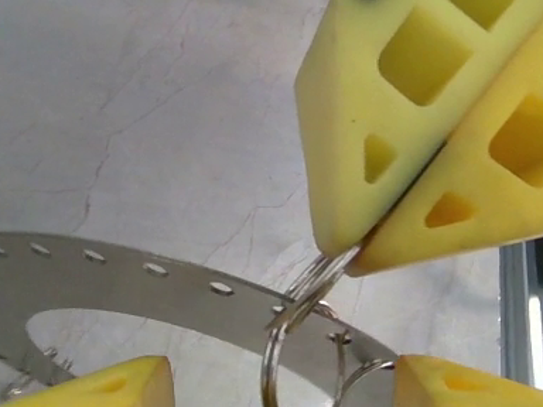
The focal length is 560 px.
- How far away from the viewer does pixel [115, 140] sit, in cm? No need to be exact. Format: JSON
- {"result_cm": 29}
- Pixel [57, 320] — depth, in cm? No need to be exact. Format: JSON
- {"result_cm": 23}
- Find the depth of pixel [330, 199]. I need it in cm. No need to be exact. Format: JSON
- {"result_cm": 8}
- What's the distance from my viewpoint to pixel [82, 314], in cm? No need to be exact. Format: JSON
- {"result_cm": 23}
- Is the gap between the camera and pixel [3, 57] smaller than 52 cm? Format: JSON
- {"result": true}
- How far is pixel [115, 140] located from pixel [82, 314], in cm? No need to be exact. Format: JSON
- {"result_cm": 10}
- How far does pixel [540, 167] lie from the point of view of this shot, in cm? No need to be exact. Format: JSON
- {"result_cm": 8}
